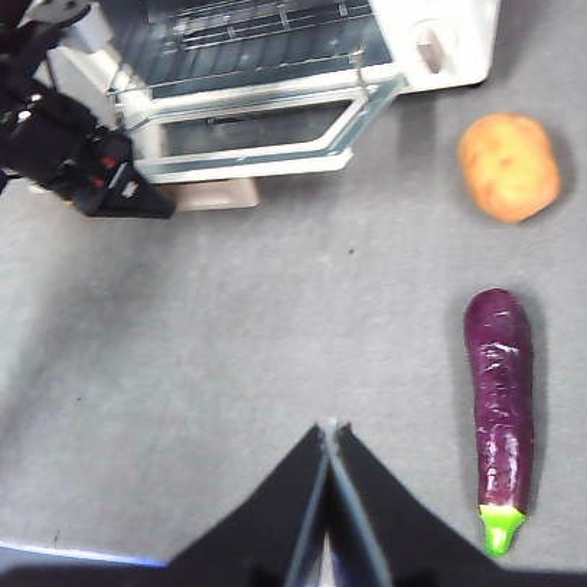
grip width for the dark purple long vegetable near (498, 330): 34 mm.
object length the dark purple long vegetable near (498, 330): 155 mm.
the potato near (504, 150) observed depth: 454 mm.
